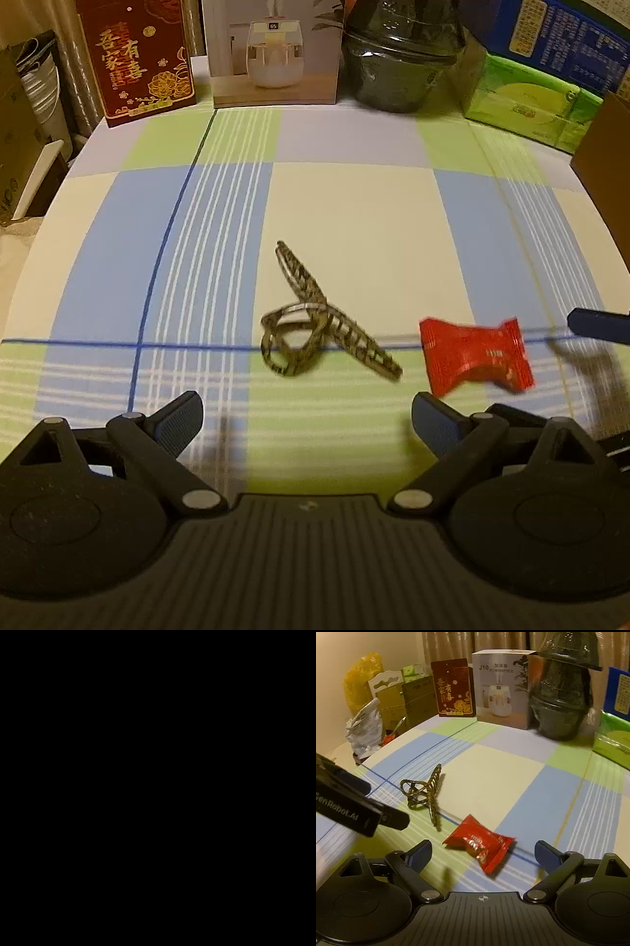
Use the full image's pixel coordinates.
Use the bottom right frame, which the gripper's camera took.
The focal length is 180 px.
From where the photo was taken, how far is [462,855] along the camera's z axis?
19.0cm

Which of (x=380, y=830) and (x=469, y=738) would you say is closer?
(x=380, y=830)

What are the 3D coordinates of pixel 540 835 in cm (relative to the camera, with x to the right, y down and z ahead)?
(7.9, 5.4, 19.7)

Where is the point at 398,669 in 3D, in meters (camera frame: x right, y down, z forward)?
(-0.733, -1.167, 1.363)

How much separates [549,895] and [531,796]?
19.9cm

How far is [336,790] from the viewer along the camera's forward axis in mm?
93

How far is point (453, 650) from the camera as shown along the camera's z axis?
1.270 metres

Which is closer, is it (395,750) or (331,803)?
(331,803)

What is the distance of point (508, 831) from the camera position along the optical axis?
0.207 meters

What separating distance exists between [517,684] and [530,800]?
257mm

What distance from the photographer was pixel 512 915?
0.147 feet

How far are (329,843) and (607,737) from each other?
0.524m

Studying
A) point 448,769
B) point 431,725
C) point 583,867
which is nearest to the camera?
point 583,867

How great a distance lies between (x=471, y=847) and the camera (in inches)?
6.96

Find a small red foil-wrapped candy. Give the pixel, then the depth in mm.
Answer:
(480, 844), 176 mm

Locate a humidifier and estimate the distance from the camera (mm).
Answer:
[503, 692], 361 mm

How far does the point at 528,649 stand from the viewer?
0.986 meters

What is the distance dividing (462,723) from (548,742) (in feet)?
0.722

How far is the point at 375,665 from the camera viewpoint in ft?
3.402
